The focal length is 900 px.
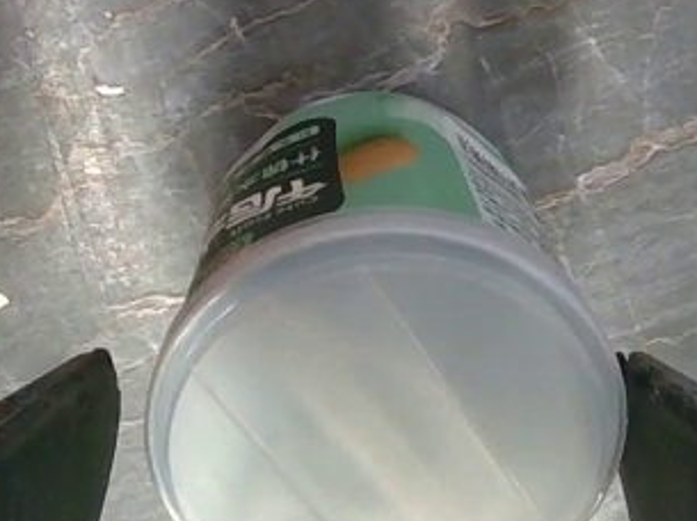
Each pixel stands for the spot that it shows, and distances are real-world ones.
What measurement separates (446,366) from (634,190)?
8.5cm

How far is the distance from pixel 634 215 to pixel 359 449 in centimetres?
9.2

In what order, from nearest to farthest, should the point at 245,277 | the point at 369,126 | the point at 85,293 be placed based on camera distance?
1. the point at 245,277
2. the point at 369,126
3. the point at 85,293

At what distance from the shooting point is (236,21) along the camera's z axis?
167mm

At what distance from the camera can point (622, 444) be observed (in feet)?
0.419

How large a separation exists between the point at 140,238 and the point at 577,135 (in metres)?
0.091

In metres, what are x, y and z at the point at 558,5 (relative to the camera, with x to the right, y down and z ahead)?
(0.039, -0.047, 0.166)

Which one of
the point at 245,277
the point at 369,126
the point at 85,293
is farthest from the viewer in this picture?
the point at 85,293

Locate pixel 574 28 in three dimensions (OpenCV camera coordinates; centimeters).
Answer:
(4.3, -4.4, 16.8)

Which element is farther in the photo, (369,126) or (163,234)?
(163,234)

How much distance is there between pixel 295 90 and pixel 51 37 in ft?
0.151

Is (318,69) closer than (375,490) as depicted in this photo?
No

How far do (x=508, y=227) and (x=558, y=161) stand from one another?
2.53 inches

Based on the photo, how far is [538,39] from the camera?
16.9 centimetres

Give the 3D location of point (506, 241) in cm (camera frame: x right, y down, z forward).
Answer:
(2.0, -0.2, 11.5)

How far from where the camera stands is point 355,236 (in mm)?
112

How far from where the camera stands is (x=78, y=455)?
131 millimetres

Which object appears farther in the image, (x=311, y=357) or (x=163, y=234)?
(x=163, y=234)

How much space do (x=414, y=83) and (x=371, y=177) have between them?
0.168 ft

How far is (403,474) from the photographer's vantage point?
0.411 feet

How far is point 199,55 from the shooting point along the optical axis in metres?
0.170

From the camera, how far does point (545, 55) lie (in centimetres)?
17.1

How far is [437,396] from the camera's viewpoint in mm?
119
